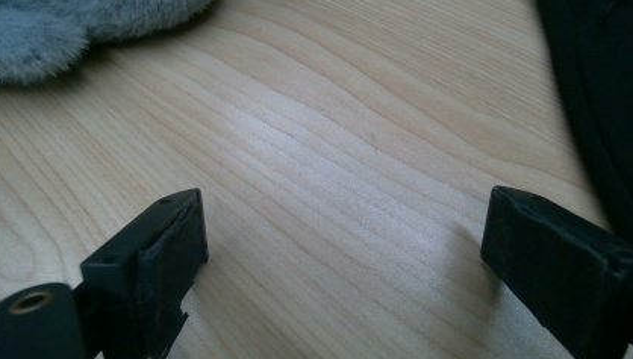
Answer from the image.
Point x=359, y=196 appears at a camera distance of 109 mm.
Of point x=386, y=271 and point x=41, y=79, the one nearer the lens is point x=386, y=271.
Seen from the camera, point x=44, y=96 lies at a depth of 129 mm.
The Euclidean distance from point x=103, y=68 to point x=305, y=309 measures 127 mm.
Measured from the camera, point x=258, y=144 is 119 mm away.
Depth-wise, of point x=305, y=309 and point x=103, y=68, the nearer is point x=305, y=309.
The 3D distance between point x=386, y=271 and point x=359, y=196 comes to 26 mm.
